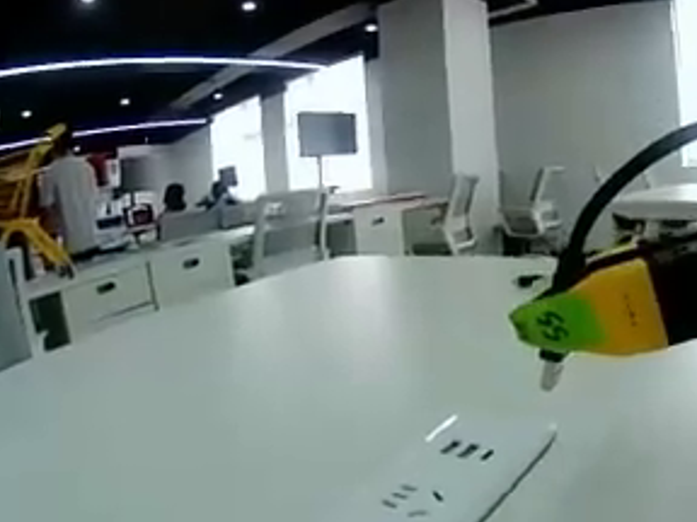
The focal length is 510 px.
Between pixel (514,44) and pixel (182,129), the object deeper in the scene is pixel (182,129).
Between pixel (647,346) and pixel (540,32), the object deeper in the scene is pixel (540,32).
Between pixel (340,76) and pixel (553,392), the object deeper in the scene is pixel (340,76).
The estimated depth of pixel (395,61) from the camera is 13.4 feet.
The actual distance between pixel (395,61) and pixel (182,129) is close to 14.0 feet.
